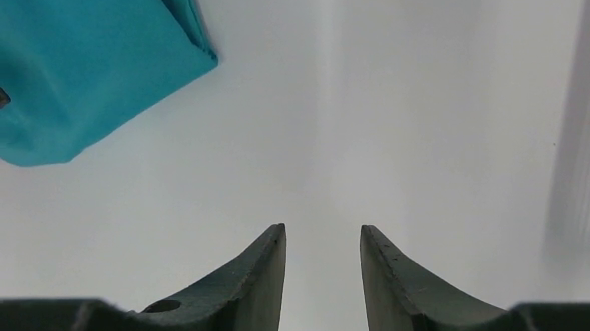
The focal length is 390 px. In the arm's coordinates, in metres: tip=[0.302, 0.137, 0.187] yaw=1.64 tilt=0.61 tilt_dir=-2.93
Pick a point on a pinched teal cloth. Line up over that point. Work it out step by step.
Pinched teal cloth: pixel (103, 37)
Going straight down, the gripper lands at: (345, 145)
Error right in the image ~ -0.165 m
Error up in the image ~ 0.082 m
Image right, in the arm's axes = (cos(yaw), sin(yaw)) = (cos(1.64), sin(1.64)) = (-0.069, 0.998)
Image up, in the arm's axes = (-sin(yaw), cos(yaw)) = (-0.998, -0.069)
Move = error right * image right + error up * image up = -0.165 * (-0.069, 0.998) + 0.082 * (-0.998, -0.069) = (-0.070, -0.170) m
Goal = tip + move = (0.302, 0.137) + (-0.070, -0.170) = (0.232, -0.033) m
Length of the move = sqrt((-0.070)**2 + (-0.170)**2) = 0.184 m
Lined up already (within 0.02 m)? 0.184 >= 0.02, so no
